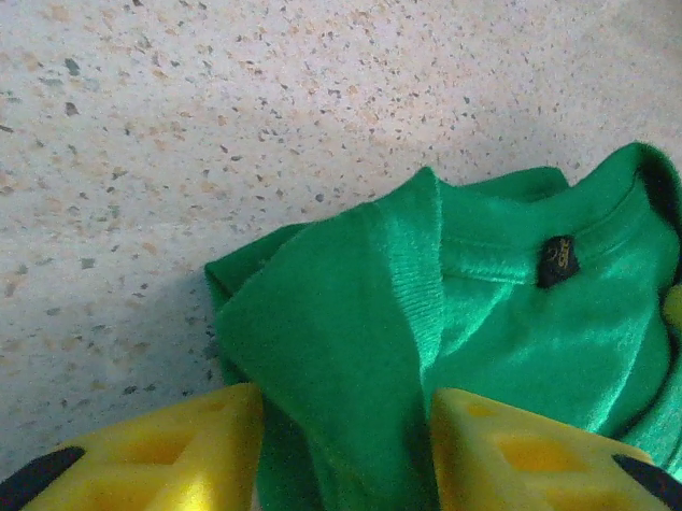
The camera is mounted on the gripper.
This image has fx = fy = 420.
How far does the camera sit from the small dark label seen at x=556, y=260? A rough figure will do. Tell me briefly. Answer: The small dark label seen at x=556, y=260 sits about 14 cm away.
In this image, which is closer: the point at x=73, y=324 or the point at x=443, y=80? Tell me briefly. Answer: The point at x=73, y=324, I think.
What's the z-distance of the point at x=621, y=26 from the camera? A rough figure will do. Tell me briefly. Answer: About 37 cm from the camera.
